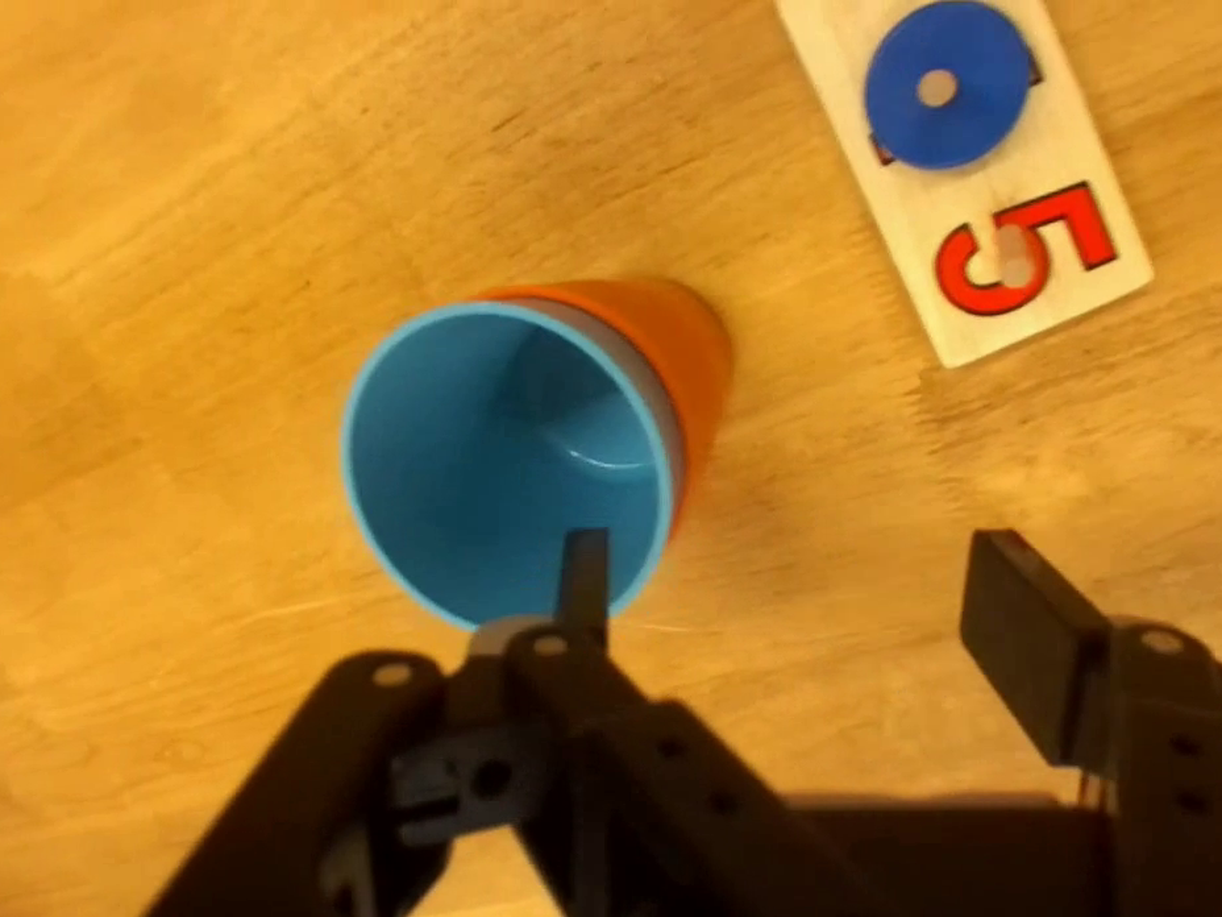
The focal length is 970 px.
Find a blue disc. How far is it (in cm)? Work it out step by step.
Pixel: (926, 142)
Edges: (876, 49), (1017, 119)
Size in the image = √((1017 − 876)² + (119 − 49)²) = 157 px
Physical size ≈ 3.7 cm
Depth = focal length × physical size ÷ size in the image = 970 × 3.7 ÷ 157 = 22.9 cm
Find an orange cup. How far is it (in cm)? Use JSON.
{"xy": [681, 357], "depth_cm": 22.8}
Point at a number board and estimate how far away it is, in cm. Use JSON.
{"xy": [1038, 186], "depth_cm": 24.1}
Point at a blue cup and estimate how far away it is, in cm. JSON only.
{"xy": [511, 423], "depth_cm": 28.6}
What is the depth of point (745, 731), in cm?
33.9
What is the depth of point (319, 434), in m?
0.35
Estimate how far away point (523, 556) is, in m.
0.25
